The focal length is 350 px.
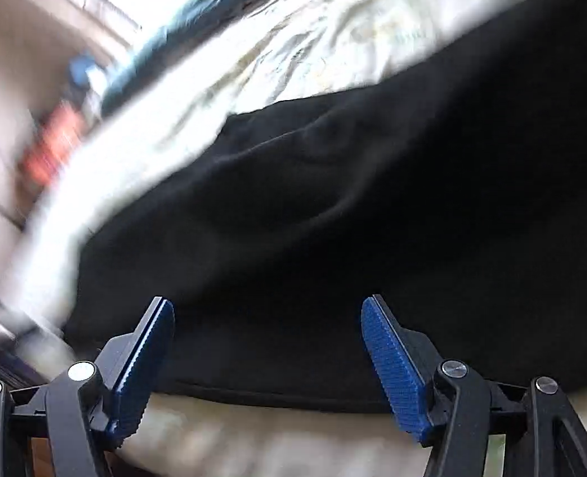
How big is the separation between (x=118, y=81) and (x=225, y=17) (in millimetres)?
514

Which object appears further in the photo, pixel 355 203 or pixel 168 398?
pixel 168 398

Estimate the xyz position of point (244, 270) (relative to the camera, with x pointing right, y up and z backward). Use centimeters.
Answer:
(-2.8, -1.9, -19.8)

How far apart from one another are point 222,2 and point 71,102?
161.4 centimetres

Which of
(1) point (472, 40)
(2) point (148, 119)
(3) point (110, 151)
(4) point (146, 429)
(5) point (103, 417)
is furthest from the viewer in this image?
(3) point (110, 151)

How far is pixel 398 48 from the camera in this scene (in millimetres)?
248

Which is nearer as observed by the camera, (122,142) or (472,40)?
(472,40)

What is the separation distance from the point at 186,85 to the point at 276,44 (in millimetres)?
259

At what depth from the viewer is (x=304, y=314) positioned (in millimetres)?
170

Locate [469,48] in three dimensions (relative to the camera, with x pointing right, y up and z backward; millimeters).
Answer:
(100, 103, -152)

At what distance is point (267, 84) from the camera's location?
1.182ft

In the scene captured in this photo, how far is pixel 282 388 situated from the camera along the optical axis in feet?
0.506

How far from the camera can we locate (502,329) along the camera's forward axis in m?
0.108

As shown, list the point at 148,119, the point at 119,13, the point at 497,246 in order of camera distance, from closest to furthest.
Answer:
the point at 497,246 < the point at 148,119 < the point at 119,13

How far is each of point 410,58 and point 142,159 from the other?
1.424ft

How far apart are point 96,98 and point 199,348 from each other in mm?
1310

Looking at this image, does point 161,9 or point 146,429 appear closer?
point 146,429

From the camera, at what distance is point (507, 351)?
103 millimetres

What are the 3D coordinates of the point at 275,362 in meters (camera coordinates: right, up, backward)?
(-0.008, -0.062, -0.165)

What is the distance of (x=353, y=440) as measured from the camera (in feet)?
0.417

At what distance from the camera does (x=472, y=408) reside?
0.206ft

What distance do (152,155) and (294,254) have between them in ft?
1.283

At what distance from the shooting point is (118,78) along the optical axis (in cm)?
97.3
